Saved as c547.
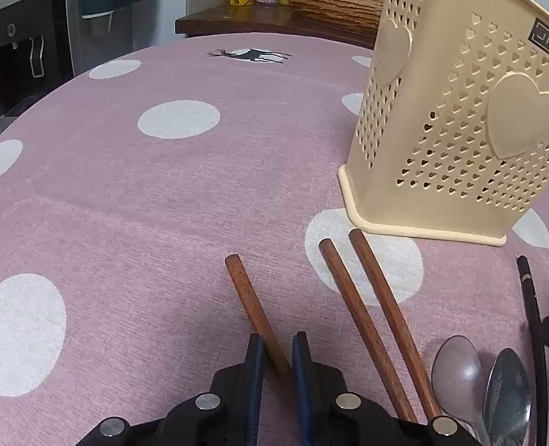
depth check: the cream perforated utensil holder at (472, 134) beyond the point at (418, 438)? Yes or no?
yes
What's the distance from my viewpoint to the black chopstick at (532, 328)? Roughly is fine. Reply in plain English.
The black chopstick at (532, 328) has a depth from the camera of 138 mm.
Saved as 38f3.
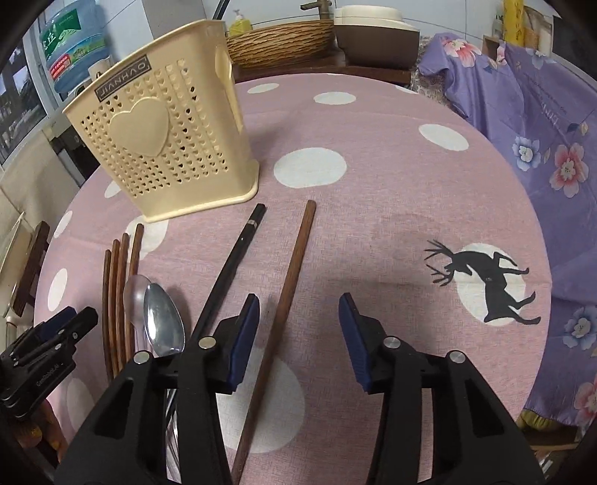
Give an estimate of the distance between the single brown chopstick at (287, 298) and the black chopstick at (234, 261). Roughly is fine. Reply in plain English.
The straight-line distance between the single brown chopstick at (287, 298) and the black chopstick at (234, 261) is 44 mm.
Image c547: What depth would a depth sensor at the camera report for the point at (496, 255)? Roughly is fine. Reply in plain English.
The distance from the camera to the point at (496, 255) is 182 mm.
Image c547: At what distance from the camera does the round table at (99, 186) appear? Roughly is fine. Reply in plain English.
The distance from the camera to the round table at (99, 186) is 183 mm.
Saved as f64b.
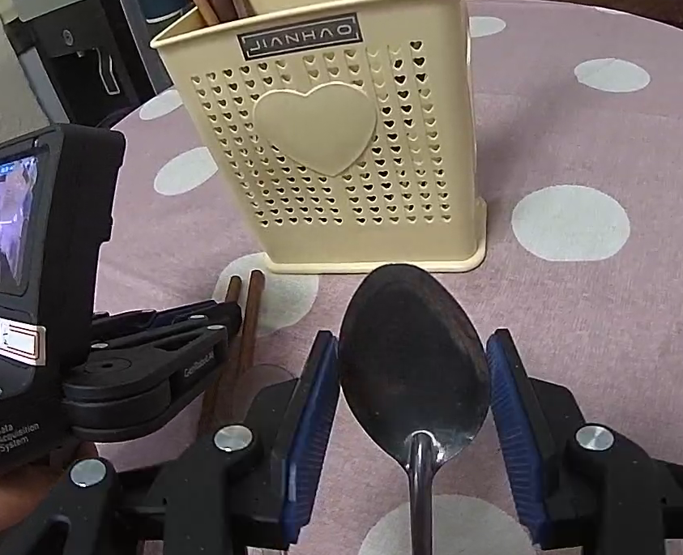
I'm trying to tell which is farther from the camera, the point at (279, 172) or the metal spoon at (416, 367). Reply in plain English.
Of the point at (279, 172) and the metal spoon at (416, 367), the more remote from the camera is the point at (279, 172).
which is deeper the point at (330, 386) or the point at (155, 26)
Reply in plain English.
Given the point at (330, 386) and the point at (155, 26), the farther one from the lens is the point at (155, 26).
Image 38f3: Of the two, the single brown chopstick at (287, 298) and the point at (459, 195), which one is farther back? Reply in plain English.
Depth comparison of the single brown chopstick at (287, 298) and the point at (459, 195): the farther is the point at (459, 195).
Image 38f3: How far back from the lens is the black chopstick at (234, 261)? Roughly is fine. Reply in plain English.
From where the picture was taken, the black chopstick at (234, 261) is about 149 mm away.
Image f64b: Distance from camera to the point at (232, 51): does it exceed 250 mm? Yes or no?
no
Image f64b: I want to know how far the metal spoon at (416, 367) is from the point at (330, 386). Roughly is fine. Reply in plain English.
Measured point to point, the metal spoon at (416, 367) and the point at (330, 386) are 23 mm apart.
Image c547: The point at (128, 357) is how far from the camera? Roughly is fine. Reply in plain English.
The estimated depth of the point at (128, 357) from the camera is 114 mm.
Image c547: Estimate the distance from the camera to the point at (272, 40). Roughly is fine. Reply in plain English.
From the lens, the point at (272, 40) is about 456 mm away.
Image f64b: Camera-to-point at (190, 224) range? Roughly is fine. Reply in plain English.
Along the camera's viewing axis, the point at (190, 224) is 364 mm out.
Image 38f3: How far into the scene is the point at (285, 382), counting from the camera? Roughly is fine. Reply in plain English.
Looking through the camera, the point at (285, 382) is about 104 mm away.
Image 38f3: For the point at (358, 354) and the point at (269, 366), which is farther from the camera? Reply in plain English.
Depth comparison of the point at (358, 354) and the point at (269, 366): the farther is the point at (269, 366).
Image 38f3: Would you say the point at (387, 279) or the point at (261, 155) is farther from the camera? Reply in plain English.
Out of the point at (387, 279) and the point at (261, 155), the one further from the camera is the point at (261, 155).
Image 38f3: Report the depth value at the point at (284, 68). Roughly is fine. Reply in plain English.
Looking through the camera, the point at (284, 68) is about 518 mm away.
